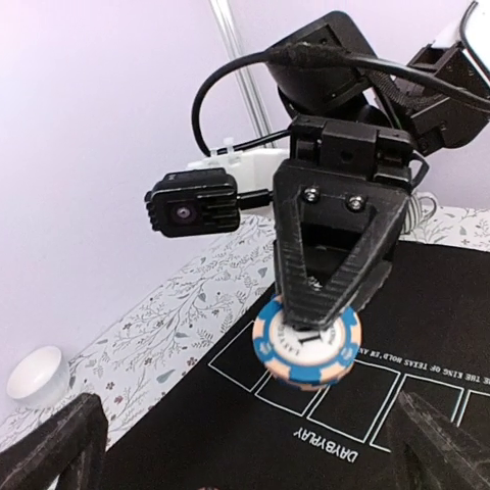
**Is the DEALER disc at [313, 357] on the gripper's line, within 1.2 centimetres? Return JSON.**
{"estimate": false}

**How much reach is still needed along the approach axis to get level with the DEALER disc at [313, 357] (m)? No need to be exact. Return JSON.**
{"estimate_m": 0.02}

